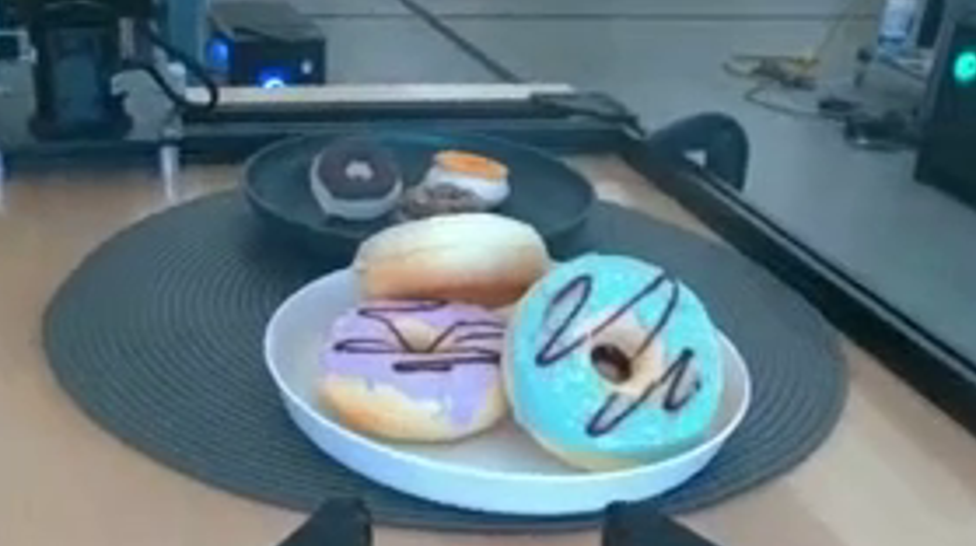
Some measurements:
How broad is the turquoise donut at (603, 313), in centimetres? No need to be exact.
The turquoise donut at (603, 313): about 8 centimetres.
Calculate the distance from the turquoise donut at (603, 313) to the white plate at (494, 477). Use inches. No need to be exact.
About 3 inches, straight-line.
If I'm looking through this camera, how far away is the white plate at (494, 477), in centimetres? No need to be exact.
Depth: 38 centimetres.
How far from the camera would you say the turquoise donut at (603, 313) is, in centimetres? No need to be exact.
It's about 42 centimetres away.
